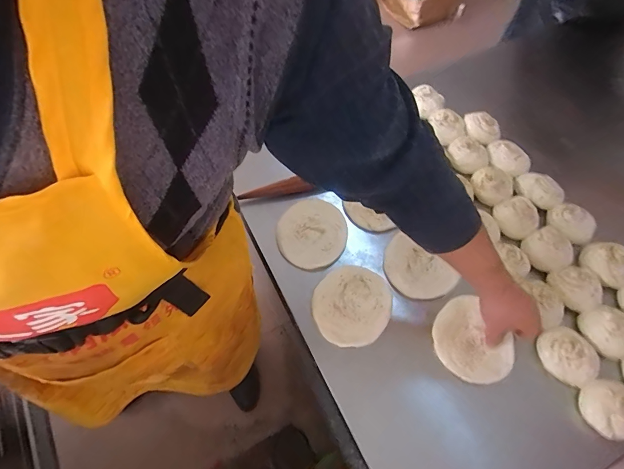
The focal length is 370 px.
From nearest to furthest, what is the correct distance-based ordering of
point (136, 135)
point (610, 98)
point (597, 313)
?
point (136, 135), point (597, 313), point (610, 98)

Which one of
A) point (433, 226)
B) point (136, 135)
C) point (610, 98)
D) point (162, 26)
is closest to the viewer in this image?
point (162, 26)

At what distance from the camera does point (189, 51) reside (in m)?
0.177

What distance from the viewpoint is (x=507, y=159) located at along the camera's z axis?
2.368 feet

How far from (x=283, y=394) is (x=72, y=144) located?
46.82 inches

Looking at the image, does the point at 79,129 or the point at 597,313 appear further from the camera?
the point at 597,313

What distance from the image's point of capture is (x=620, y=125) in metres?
1.044

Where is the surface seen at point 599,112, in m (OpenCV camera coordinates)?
(0.906, -0.383, 1.177)

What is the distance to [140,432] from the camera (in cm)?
117.4

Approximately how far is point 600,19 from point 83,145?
1358 mm

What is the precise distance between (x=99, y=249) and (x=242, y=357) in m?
0.464

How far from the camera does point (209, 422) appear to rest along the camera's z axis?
4.014ft

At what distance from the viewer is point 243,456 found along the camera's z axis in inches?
45.09

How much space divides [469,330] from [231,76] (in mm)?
539

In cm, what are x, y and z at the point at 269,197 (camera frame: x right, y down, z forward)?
(-7.8, -6.9, 68.7)

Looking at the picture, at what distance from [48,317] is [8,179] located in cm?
13.6

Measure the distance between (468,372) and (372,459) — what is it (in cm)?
18.9

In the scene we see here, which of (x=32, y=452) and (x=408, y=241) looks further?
(x=32, y=452)

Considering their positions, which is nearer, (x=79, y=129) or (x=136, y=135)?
(x=79, y=129)

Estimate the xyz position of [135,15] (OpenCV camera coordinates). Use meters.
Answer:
(-0.076, -0.094, 0.160)

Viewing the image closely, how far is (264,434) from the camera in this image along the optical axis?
1.179m

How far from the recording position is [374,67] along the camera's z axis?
0.253 meters

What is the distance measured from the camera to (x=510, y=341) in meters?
0.566
